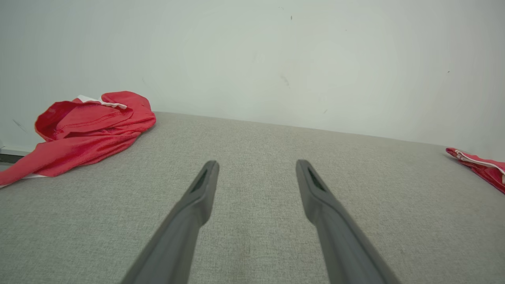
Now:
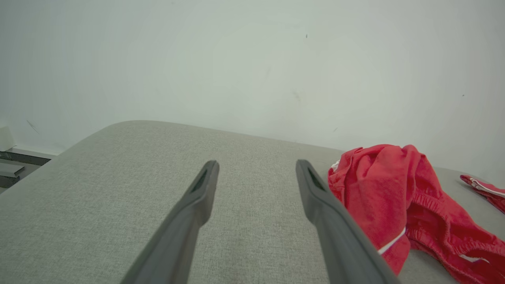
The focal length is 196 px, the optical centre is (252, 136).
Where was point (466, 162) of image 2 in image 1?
[453, 138]
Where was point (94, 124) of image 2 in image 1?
hidden
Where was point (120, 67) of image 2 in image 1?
[105, 59]
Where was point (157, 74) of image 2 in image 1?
[143, 65]
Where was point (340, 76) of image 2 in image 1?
[327, 58]
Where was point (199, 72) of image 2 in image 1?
[186, 60]
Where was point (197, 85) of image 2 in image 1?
[185, 74]
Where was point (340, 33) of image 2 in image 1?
[325, 14]
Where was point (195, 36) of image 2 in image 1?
[179, 23]
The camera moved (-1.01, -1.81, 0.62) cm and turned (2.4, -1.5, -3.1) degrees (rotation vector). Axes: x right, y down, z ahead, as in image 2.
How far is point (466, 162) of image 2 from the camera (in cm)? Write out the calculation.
Same point in image 1: (453, 138)
Lens distortion: too large to triangulate
Depth ≈ 73.1 cm
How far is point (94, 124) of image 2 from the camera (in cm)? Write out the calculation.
Same point in image 1: hidden, so can't triangulate
Depth ≈ 66.4 cm
